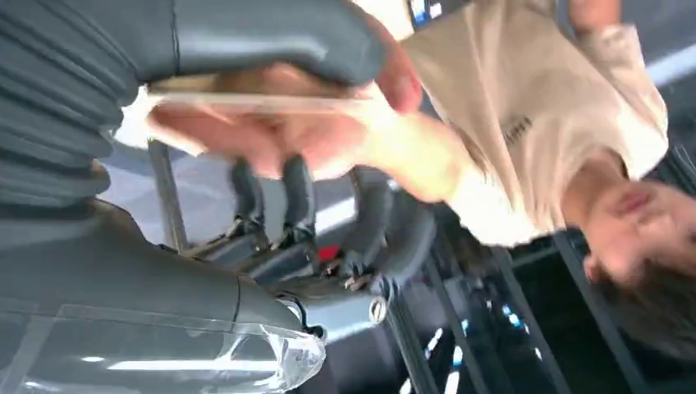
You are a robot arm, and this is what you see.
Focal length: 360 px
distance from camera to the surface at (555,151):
23.3 in
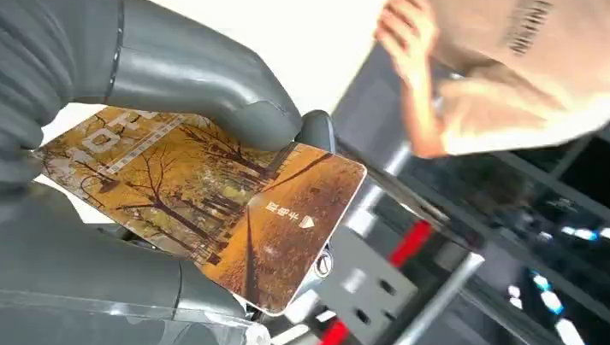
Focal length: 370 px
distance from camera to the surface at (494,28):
25.5 in
